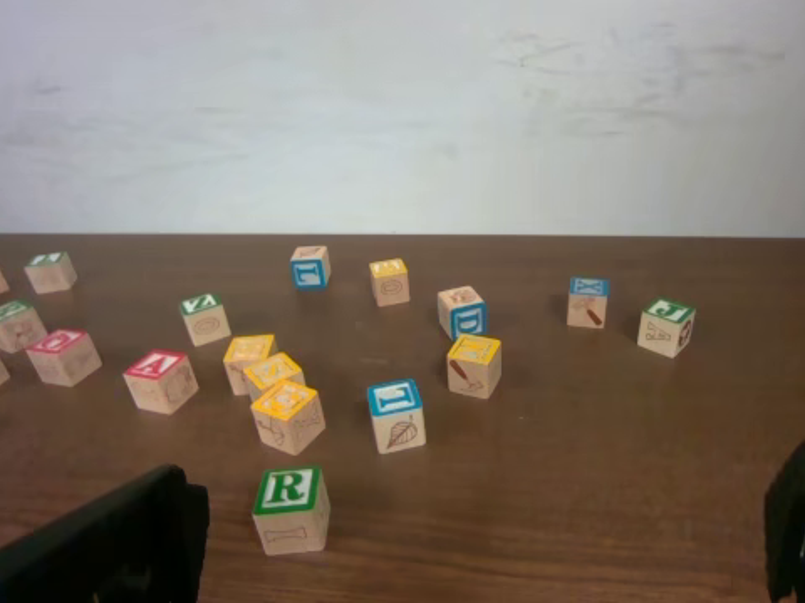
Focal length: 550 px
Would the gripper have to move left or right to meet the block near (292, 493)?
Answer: Going by the photo, left.
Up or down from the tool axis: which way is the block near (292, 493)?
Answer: Shift down.
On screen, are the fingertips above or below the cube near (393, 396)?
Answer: The fingertips appear below the cube near (393, 396) in the image.
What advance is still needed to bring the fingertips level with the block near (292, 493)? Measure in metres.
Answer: Approx. 0.138 metres.
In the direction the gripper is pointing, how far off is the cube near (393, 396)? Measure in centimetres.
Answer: About 21.1 centimetres along the axis.
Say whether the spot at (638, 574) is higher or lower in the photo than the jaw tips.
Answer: The spot at (638, 574) is lower in the photo.
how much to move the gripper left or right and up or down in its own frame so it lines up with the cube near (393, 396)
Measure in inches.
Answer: The gripper should go 1.6 inches to the left and 4.9 inches down.
